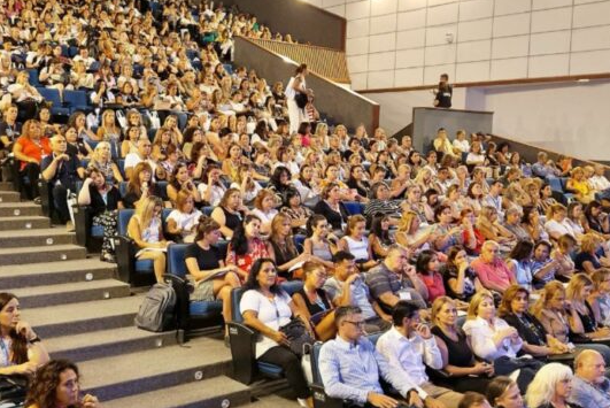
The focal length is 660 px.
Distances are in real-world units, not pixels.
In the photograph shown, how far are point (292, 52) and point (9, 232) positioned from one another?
31.9 ft

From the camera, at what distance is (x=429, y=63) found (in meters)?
13.4

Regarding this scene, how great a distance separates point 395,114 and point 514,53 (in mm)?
2804

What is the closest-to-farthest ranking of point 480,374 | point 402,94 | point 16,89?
point 480,374 < point 16,89 < point 402,94

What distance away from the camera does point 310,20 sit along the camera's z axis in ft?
51.0

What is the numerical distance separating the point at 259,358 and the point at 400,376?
2.75 ft

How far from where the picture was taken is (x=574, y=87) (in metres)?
11.6

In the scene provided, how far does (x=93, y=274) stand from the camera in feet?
16.1

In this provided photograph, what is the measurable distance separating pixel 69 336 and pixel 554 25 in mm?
10195

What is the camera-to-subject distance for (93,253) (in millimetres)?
5425

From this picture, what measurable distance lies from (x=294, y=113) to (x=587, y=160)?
17.1ft

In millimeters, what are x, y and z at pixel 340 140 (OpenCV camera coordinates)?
(494, -881, 9232)

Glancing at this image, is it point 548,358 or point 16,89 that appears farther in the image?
point 16,89

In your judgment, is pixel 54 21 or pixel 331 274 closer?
pixel 331 274

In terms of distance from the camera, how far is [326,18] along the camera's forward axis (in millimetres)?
15238

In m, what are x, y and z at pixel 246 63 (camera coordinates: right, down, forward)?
(-1.17, -2.80, 13.16)

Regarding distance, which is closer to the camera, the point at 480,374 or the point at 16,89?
the point at 480,374

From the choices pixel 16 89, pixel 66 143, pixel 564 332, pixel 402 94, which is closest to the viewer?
pixel 564 332

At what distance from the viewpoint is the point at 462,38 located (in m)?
12.8

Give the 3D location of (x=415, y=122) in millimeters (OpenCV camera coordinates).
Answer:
(1779, -1317, 10752)

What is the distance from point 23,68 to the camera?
8563 millimetres

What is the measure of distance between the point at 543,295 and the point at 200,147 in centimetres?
348

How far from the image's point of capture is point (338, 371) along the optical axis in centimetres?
345
